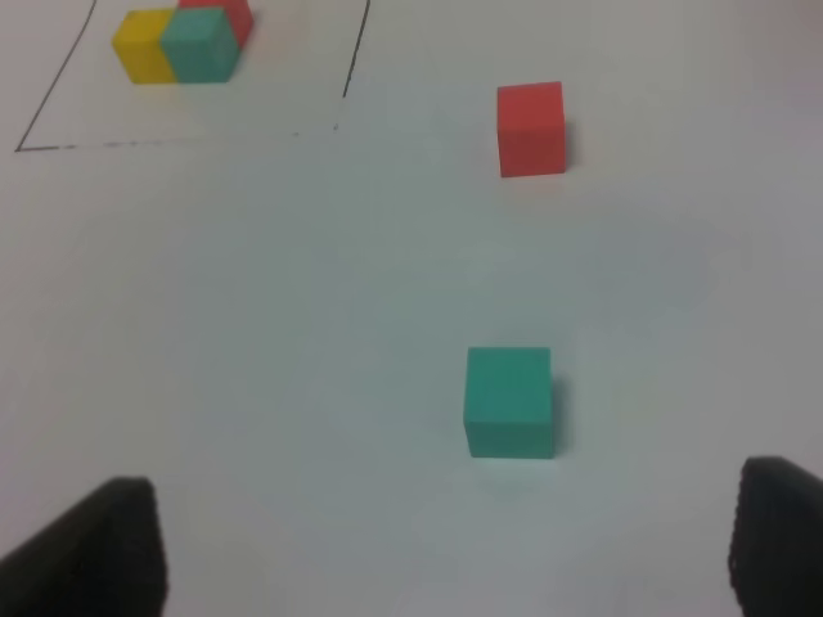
To line up with the small teal-green cube at (507, 414), the gripper should sidestep right.
Vertical direction in the photo, the small teal-green cube at (507, 414) to the red cube at (530, 109): up.
In the image, the sideways direction away from the red cube at (530, 109) for the gripper is left.
